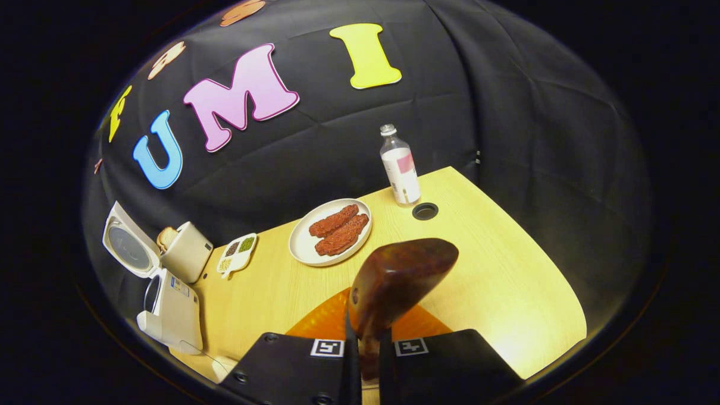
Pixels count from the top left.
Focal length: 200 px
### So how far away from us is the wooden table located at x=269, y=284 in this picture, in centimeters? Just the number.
35.2

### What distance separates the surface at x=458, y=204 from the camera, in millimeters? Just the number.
355

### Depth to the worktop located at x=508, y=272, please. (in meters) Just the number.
0.194

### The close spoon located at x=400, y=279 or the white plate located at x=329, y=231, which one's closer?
close spoon

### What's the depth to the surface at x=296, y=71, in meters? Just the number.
0.399

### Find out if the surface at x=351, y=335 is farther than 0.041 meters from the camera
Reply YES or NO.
YES

